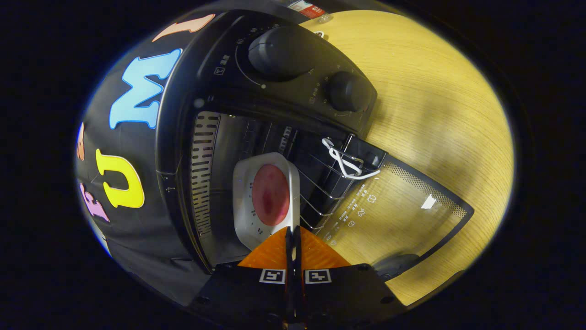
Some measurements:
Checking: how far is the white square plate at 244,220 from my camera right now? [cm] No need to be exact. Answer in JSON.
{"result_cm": 20}
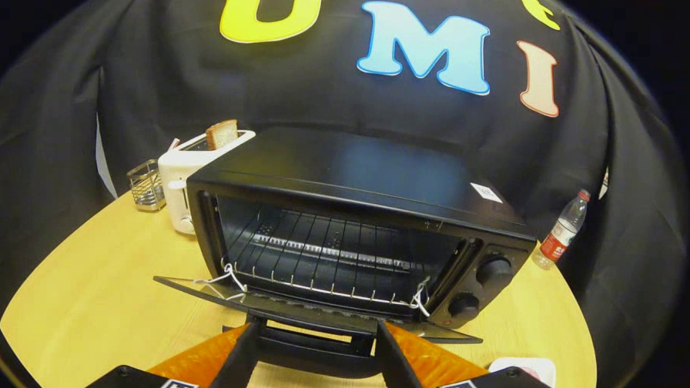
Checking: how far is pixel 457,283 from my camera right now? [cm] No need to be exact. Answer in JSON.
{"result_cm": 21}
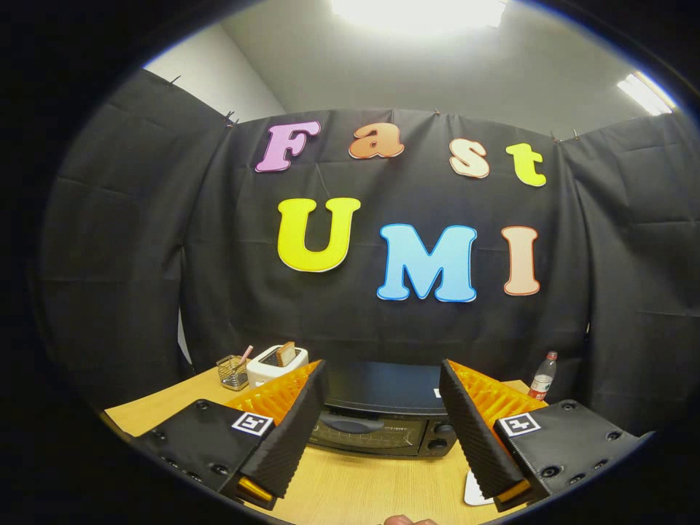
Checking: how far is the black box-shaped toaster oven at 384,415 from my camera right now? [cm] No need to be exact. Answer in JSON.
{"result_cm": 30}
